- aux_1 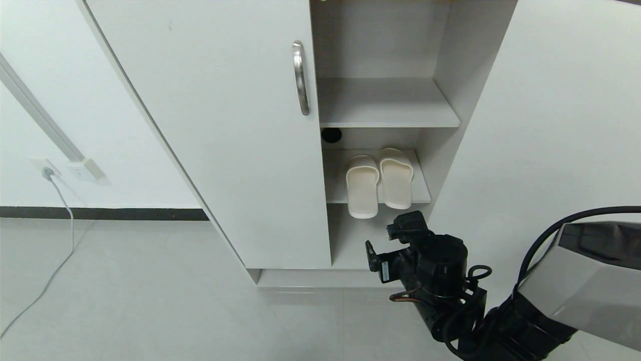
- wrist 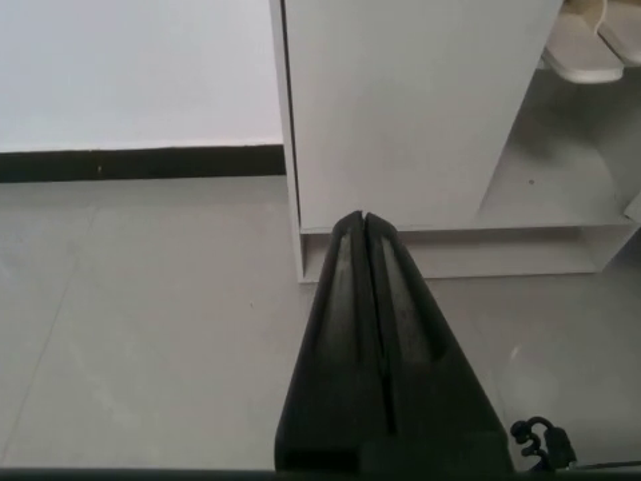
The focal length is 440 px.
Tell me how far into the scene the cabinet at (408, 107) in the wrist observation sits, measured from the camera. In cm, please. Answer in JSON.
{"answer_cm": 36.4}

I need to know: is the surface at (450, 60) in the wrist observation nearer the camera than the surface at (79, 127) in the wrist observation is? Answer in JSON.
{"answer": true}

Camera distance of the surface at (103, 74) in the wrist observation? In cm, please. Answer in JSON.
{"answer_cm": 55.3}

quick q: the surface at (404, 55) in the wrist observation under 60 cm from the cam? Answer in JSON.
{"answer": true}

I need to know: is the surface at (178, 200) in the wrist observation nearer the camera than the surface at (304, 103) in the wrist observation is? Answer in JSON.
{"answer": false}

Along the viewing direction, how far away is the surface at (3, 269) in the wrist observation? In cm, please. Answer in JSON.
{"answer_cm": 58.3}

